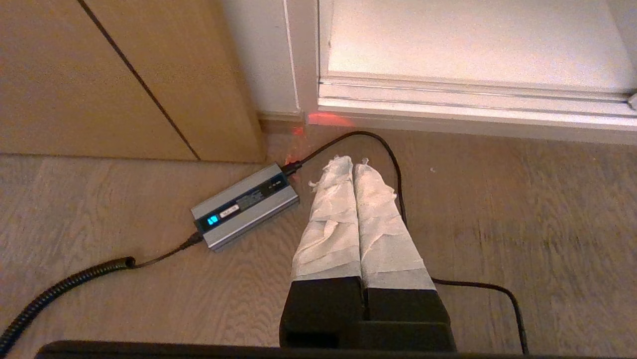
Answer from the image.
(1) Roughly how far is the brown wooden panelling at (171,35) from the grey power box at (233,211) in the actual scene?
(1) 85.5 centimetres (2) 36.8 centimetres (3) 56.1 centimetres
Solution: (2) 36.8 centimetres
